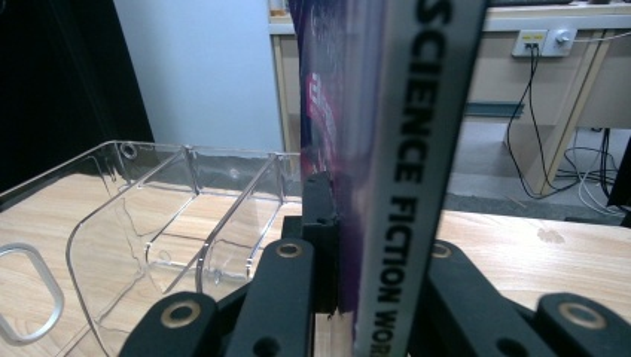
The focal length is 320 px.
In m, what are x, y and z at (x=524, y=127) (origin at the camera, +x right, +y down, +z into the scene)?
(0.951, -0.231, 1.457)

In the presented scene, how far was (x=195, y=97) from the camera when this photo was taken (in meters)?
1.516

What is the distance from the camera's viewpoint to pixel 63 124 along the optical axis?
1269mm

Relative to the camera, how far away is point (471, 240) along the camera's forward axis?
35.5 centimetres

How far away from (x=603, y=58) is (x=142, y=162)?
4.874 ft

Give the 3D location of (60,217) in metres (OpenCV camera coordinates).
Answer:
(-0.197, 0.031, 0.248)

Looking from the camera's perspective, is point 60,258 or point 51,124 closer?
point 60,258

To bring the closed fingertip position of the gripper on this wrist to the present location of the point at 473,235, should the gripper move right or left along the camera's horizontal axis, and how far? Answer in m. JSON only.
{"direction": "right", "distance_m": 0.170}

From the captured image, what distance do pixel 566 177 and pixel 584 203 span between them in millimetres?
204

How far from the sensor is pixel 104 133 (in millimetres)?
1385

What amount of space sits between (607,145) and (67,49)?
229.8cm

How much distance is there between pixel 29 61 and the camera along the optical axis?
114.4cm

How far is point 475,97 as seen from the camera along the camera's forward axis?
128.2cm

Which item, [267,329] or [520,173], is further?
[520,173]

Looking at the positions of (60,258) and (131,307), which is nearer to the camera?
(60,258)

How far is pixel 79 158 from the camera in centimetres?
26.0

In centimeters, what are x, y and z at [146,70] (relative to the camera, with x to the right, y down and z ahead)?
(-78.3, -50.1, 149.6)

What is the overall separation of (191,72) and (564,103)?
5.043ft

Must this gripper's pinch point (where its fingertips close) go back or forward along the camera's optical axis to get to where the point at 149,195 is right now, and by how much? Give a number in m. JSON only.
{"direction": "forward", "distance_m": 0.145}

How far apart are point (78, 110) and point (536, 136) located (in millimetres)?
1936

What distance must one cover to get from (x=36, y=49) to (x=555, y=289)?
5.234 feet

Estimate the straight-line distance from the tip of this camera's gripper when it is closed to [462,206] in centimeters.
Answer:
142.4

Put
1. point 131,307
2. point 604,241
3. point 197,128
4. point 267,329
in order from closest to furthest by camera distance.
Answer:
point 267,329, point 131,307, point 604,241, point 197,128

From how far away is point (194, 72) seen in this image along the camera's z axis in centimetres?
144.7

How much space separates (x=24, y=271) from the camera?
0.226 meters

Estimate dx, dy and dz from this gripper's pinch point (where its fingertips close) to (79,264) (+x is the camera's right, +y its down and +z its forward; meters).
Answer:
(-0.140, 0.041, 0.067)

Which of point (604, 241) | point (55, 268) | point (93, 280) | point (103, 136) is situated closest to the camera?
point (93, 280)
